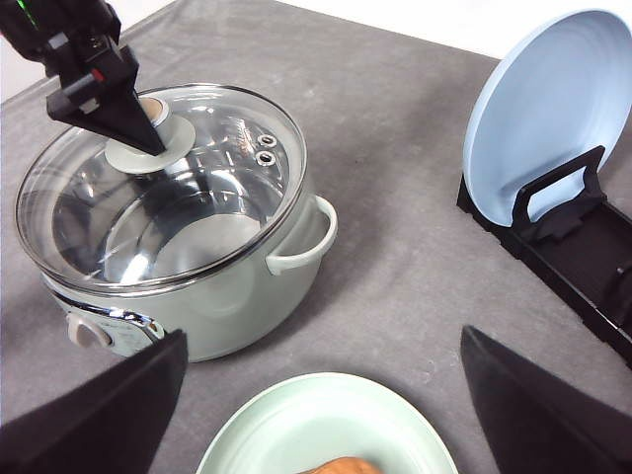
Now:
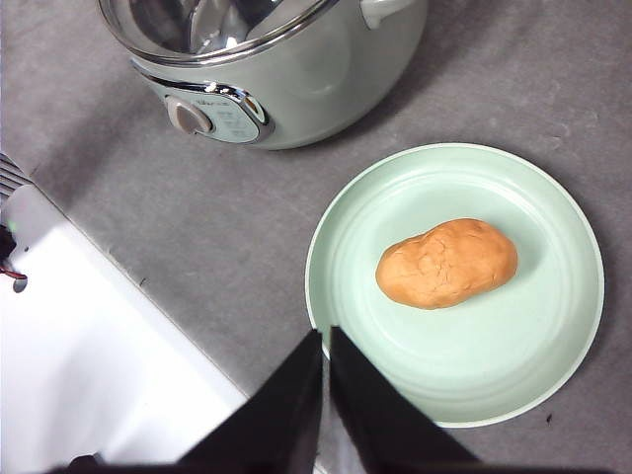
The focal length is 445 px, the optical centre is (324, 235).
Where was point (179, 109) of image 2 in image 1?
[80, 326]
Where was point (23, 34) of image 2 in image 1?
out of view
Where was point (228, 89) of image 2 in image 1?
[134, 316]
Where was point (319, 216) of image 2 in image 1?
[208, 439]
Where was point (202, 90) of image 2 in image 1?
[107, 314]
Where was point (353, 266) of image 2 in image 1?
out of view
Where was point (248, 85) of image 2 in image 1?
[154, 314]
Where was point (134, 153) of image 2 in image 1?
[19, 349]
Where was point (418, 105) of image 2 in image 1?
[312, 328]
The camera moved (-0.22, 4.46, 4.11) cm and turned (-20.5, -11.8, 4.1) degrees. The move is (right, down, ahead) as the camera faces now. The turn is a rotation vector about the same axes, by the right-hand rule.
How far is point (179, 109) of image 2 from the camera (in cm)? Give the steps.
Match in image 1: (80, 326)
Lens distortion: small
Corrected for the turn = (80, 326) rotated by (20.5, 11.8, -4.1) degrees = (192, 176)
Disparity in y = 176 - 109 = 67 px
Pixels from centre = 176 - 235 = -59 px
Depth = (focal length * move down - pixels from centre * move ahead) / disparity = (445 * 4.46 - (-59) * 4.11) / 67 = (1984.7 - (-242.49)) / 67 = 2227.19 / 67 = 33.2 cm
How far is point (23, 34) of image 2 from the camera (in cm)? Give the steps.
Match in image 1: out of view, so can't triangulate
Depth by eye ~ 60.3 cm
